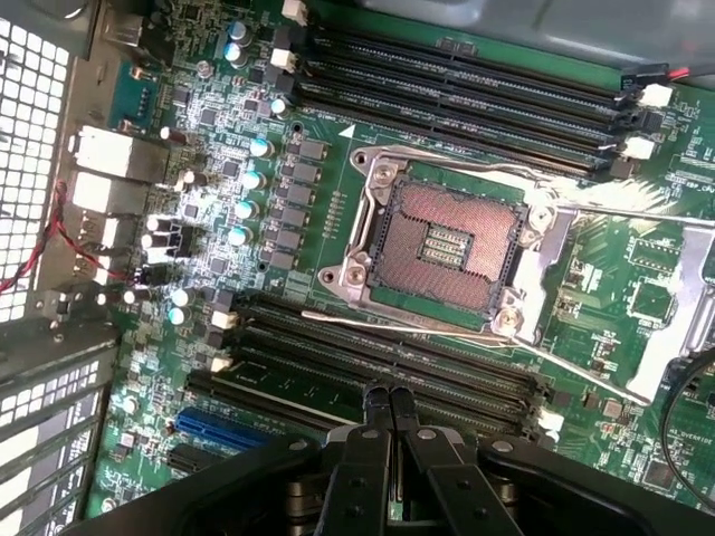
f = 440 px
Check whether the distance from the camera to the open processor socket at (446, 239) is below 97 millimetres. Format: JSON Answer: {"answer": false}
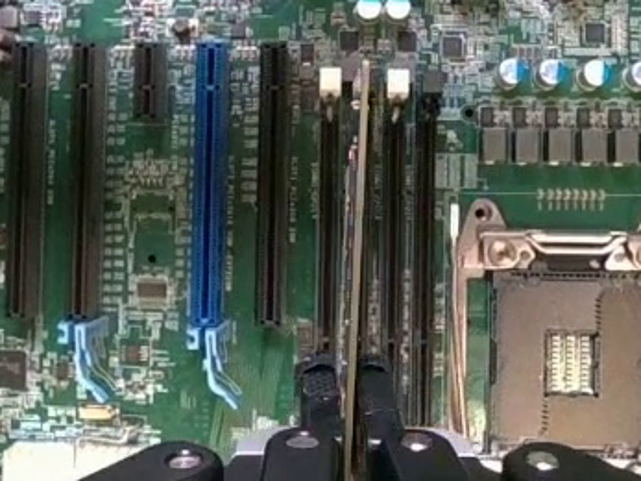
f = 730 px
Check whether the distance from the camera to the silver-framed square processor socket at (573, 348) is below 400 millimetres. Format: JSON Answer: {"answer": true}
